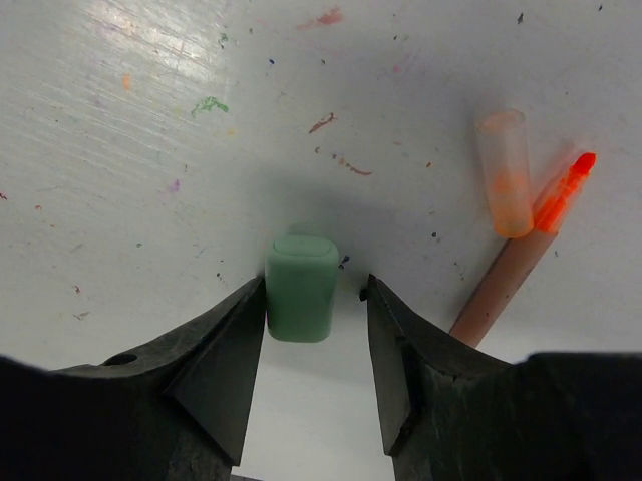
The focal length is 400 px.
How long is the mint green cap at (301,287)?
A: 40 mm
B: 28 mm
A
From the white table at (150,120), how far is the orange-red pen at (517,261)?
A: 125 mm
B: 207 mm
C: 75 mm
A
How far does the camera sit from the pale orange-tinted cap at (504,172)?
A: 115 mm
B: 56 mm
A
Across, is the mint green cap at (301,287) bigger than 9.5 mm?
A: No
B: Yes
B
